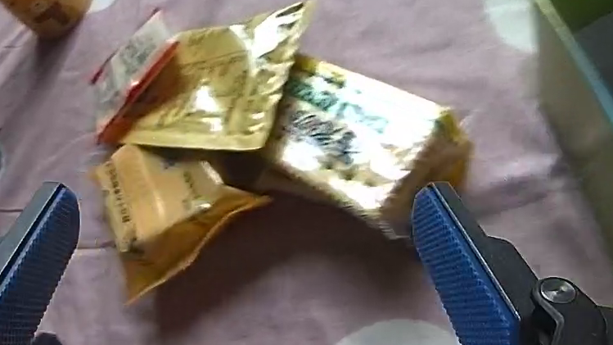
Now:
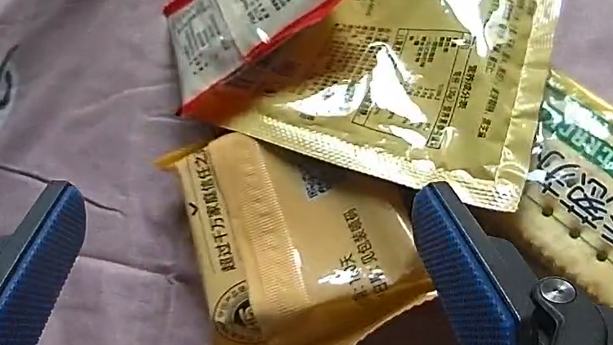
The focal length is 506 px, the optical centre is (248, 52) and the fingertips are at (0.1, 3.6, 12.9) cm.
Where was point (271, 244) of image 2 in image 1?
[147, 202]
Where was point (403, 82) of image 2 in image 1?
[210, 91]
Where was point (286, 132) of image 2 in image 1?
[151, 136]
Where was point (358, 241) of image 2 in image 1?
[190, 188]
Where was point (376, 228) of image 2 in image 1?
[198, 177]
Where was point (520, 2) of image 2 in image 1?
[282, 22]
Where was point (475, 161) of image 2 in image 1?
[244, 126]
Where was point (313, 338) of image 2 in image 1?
[177, 253]
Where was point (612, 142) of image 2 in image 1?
[340, 95]
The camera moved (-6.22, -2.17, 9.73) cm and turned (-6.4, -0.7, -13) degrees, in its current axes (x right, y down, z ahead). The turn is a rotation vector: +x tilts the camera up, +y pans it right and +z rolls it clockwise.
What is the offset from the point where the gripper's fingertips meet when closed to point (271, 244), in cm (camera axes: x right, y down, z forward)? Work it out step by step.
Same point in image 1: (147, 202)
Lens distortion: small
Corrected for the turn = (147, 202) rotated by (6.4, 0.7, 13) degrees = (132, 118)
Shift in x = 132 - 271 = -139 px
Pixels from centre = 132 - 248 = -116 px
Depth = (focal length · move right - pixels from centre · move ahead) / shift = (506 · (-6.22) - (-116) · 9.73) / (-139) = (-3147.32 - (-1128.68)) / (-139) = -2018.64 / (-139) = 14.5 cm
Right of the camera ≈ 0.7 cm
Down from the camera ≈ 5.8 cm
From the fingertips = (right, down, depth) - fingertips = (0.7, 5.8, 14.5) - (0.1, 3.6, 12.9) = (0.6, 2.2, 1.6) cm
Would the fingertips close on that exact spot? no
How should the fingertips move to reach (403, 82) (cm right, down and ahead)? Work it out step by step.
Same point in image 1: (210, 91)
Lens distortion: small
Corrected for the turn = (210, 91) rotated by (6.4, 0.7, 13) degrees = (215, 26)
Shift in x = 215 - 403 = -188 px
Pixels from centre = 215 - 248 = -33 px
Depth = (focal length · move right - pixels from centre · move ahead) / shift = (506 · (-6.22) - (-33) · 9.73) / (-188) = (-3147.32 - (-321.09)) / (-188) = -2826.23 / (-188) = 15.0 cm
Right of the camera ≈ 4.8 cm
Down from the camera ≈ 0.9 cm
From the fingertips = (right, down, depth) - fingertips = (4.8, 0.9, 15.0) - (0.1, 3.6, 12.9) = (4.7, -2.7, 2.1) cm
Would the fingertips close on that exact spot? no
